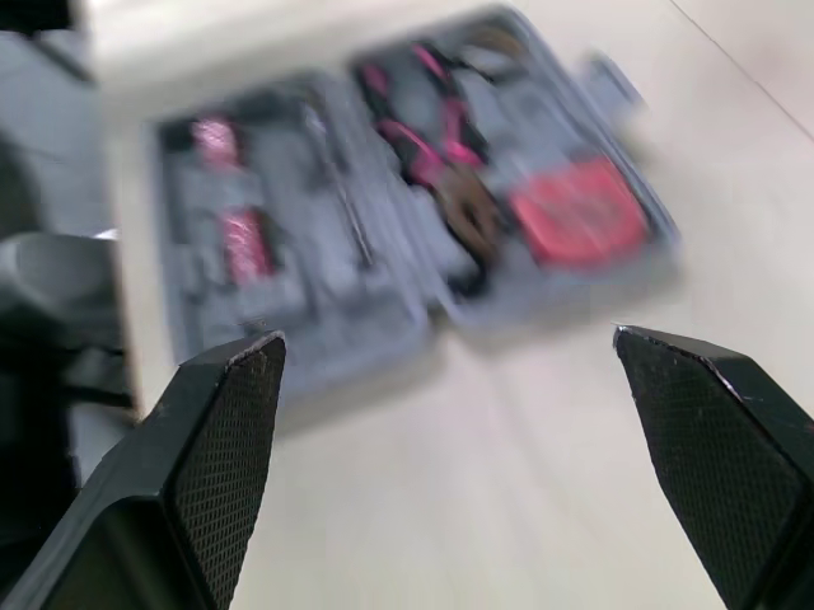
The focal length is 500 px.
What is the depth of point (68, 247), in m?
0.381
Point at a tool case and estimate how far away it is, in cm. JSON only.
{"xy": [351, 320], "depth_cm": 23.9}
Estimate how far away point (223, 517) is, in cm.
6.7
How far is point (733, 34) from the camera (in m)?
0.316
